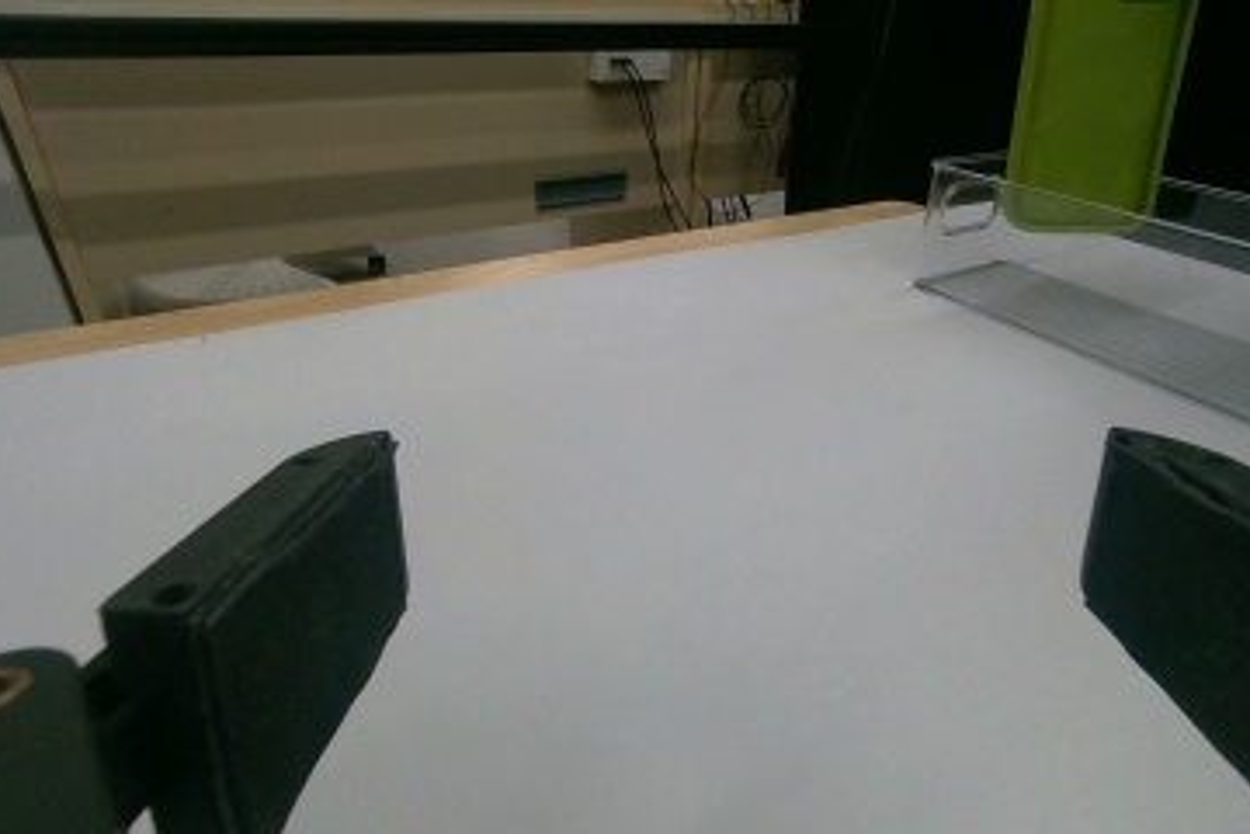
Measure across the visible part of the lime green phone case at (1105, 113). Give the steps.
Actual size ≈ 7.8 cm
Endpoints: (1020, 100), (1168, 123)
Size in pixels = √((1168 - 1020)² + (123 - 100)²) = 150 px
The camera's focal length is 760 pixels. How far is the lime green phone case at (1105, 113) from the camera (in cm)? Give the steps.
Distance from the camera = focal length · actual size / size in pixels = 760 · 7.8 / 150 = 39.5 cm
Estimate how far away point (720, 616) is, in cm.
21.5
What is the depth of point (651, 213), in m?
1.703
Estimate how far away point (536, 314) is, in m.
0.402
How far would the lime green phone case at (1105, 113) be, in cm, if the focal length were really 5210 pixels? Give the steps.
Distance from the camera = focal length · actual size / size in pixels = 5210 · 7.8 / 150 = 270.9 cm
